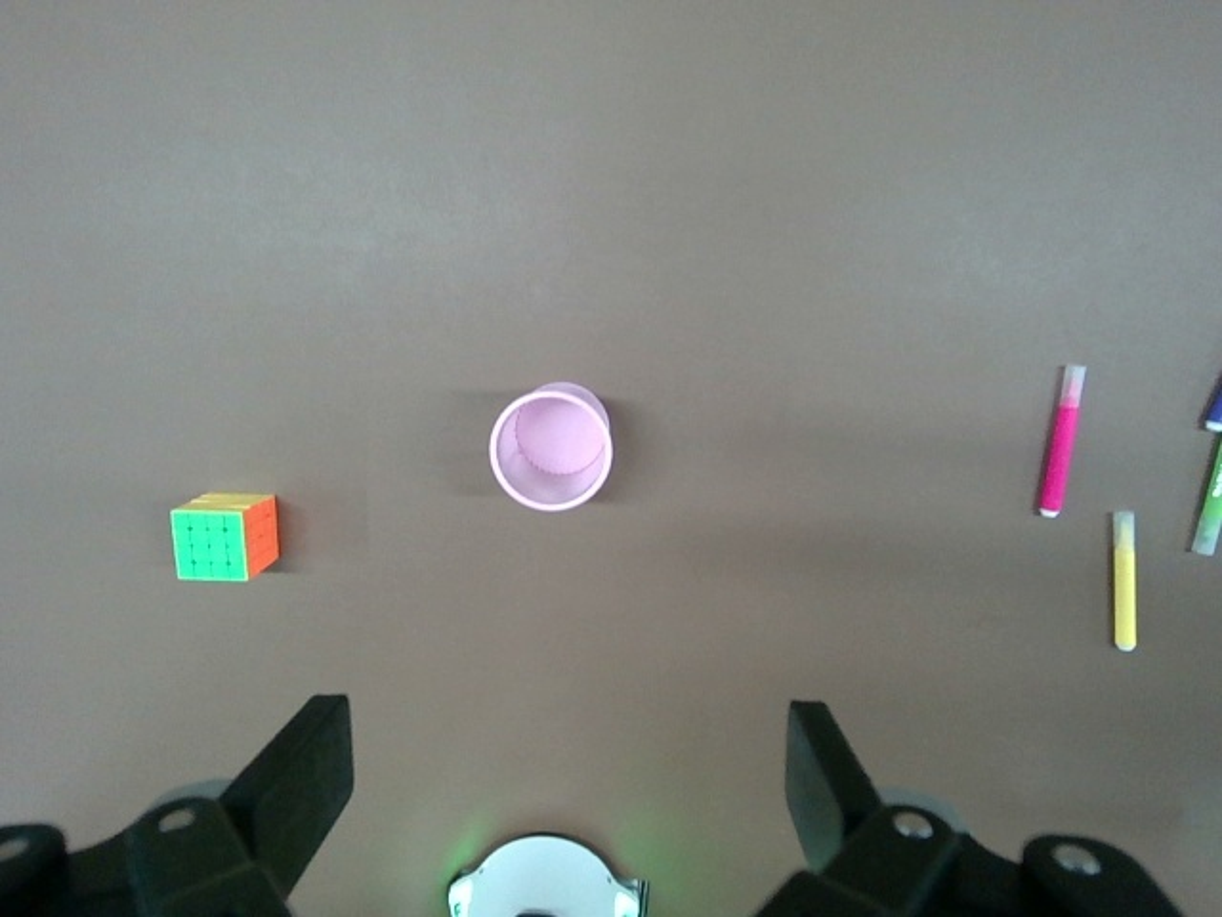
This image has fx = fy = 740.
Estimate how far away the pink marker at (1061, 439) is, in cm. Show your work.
Physical size: about 13.2 cm
Endpoints: (1049, 517), (1074, 366)
Size in the image = sqrt((1074 - 1049)^2 + (517 - 366)^2) = 153 px
Depth = focal length * physical size / size in the image = 740 * 13.2 / 153 = 63.8 cm
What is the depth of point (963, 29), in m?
0.571
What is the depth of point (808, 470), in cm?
64.9
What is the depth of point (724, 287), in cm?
61.5
